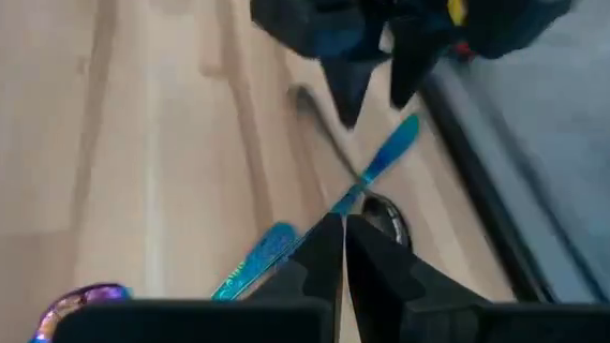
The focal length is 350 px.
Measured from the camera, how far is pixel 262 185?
0.270m

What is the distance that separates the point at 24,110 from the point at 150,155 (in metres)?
0.095

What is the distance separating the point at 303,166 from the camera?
0.953ft

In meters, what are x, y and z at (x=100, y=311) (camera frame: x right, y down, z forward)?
(-0.020, 0.014, 0.034)

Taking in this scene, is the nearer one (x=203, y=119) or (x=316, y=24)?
(x=316, y=24)

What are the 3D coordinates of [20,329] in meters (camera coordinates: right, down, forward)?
(-0.150, 0.084, 0.186)

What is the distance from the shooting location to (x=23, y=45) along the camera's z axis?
0.936 feet

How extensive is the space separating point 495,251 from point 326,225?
26.0cm

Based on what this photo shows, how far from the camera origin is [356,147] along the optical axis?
0.317 meters

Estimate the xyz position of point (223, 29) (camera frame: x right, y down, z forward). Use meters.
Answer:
(-0.083, -0.146, 0.357)

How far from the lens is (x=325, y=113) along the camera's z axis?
1.084 ft

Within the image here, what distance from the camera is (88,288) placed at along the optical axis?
20.3 cm

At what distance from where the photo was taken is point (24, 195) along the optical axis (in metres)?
0.223

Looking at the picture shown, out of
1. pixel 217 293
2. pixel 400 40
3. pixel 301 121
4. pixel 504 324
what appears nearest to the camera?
pixel 504 324

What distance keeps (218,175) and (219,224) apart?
0.133 feet

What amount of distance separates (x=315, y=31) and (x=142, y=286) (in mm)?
177

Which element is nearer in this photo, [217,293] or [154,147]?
[217,293]

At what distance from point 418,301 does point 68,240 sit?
0.750ft

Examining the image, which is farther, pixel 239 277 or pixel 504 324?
pixel 239 277

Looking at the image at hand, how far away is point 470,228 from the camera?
30.0cm

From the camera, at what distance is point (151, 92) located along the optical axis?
0.959 feet

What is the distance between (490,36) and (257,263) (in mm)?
197

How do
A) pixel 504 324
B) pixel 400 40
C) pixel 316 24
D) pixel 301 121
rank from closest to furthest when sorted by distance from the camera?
pixel 504 324, pixel 316 24, pixel 400 40, pixel 301 121
